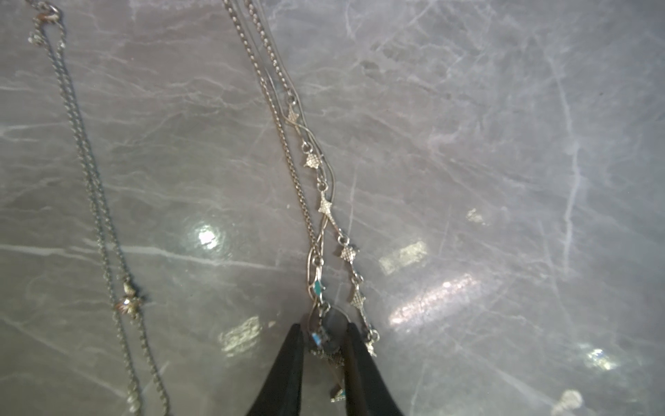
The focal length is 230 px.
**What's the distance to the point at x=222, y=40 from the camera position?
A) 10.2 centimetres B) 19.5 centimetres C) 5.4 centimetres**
A)

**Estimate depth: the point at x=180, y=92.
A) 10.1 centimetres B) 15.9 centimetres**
A)

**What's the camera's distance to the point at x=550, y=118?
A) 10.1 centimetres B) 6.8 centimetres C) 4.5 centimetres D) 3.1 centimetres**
A)

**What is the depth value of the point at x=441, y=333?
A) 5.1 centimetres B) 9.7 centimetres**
B)

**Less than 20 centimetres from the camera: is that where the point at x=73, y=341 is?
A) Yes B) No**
A)

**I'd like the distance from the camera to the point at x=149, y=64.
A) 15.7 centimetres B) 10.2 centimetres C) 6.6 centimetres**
B)

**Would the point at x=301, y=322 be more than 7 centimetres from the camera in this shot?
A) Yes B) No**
A)

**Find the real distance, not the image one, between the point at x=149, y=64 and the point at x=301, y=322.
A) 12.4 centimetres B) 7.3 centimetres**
A)

